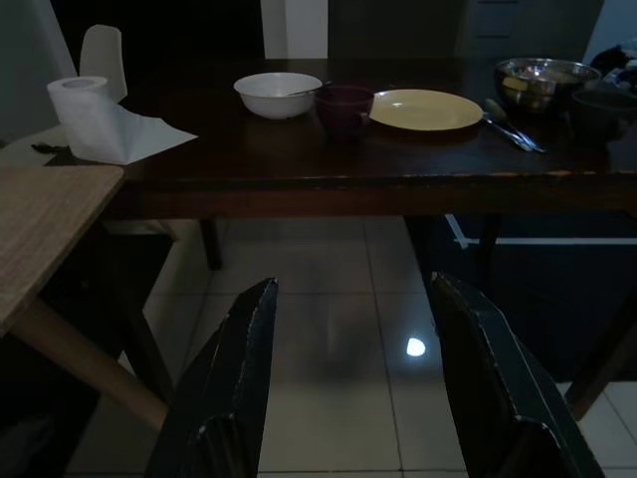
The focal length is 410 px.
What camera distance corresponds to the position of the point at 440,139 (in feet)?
1.959

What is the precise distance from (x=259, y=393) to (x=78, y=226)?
17.27 inches

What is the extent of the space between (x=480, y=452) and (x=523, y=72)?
2.592 ft

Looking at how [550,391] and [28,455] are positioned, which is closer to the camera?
[550,391]

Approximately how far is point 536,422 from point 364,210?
1.561 ft

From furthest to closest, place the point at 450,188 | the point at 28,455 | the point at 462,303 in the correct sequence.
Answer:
the point at 28,455
the point at 450,188
the point at 462,303

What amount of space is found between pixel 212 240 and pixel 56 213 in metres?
0.803

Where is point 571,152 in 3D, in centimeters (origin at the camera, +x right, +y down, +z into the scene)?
(34.2, -11.6, 55.0)

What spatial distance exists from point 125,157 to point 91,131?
0.166 feet

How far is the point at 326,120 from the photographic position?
1.923 ft

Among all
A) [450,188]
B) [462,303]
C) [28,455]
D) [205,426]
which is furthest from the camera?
[28,455]

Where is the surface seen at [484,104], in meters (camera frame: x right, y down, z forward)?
(0.289, -0.238, 0.716)

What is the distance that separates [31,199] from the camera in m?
0.481

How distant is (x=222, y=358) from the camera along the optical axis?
0.252 ft

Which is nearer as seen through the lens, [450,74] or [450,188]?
[450,188]

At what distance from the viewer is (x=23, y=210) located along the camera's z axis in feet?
1.511

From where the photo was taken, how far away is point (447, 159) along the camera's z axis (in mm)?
540

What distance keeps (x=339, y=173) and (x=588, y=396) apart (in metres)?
0.729

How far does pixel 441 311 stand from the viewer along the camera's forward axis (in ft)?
0.335

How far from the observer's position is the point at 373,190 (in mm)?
515

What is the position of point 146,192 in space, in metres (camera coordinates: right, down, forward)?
(-0.220, -0.057, 0.510)

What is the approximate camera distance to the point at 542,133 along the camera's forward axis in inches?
23.72
